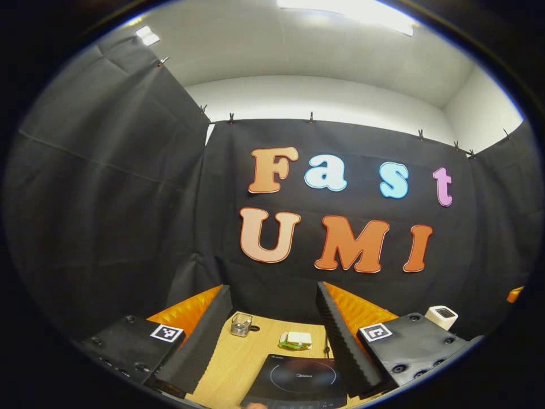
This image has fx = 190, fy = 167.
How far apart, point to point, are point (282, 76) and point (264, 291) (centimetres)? approximately 206.8 cm
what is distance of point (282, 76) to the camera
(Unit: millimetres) approximately 1409 mm
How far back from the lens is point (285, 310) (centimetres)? approximately 78.8 cm
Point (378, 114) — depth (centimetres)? approximately 120.5 cm
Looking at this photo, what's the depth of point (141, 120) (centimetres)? approximately 52.1 cm
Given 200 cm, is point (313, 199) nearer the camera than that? yes
